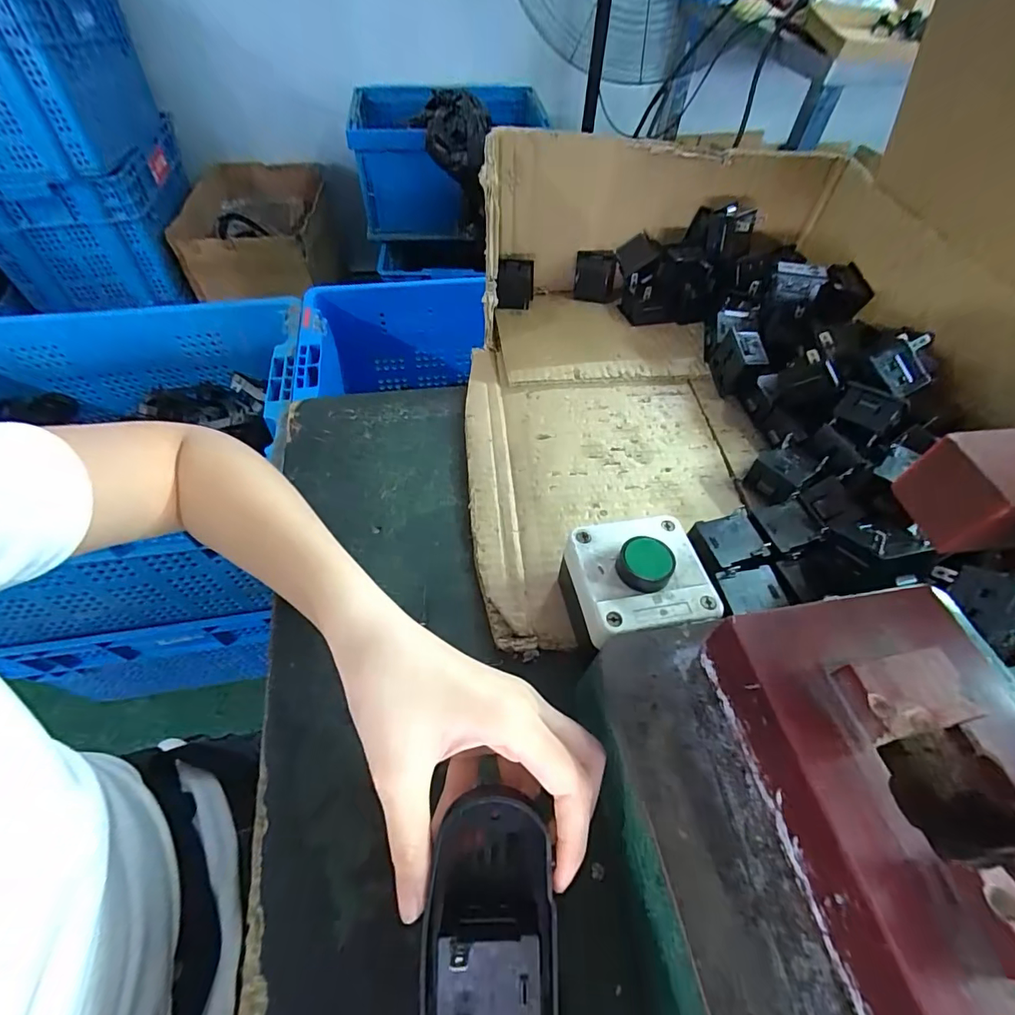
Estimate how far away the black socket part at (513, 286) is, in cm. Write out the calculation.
Endpoints: (515, 256), (515, 310)
True size ≈ 5.4 cm
Apparent size = 310 - 256 = 54 px
Focal length ≈ 480 px
Depth = focal length × true size / apparent size = 480 × 5.4 / 54 = 48.0 cm
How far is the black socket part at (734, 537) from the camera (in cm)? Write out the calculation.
Endpoints: (697, 554), (760, 533)
True size ≈ 4.3 cm
Apparent size = √((760 - 697)² + (554 - 533)²) = 66 px
Depth = focal length × true size / apparent size = 480 × 4.3 / 66 = 31.3 cm
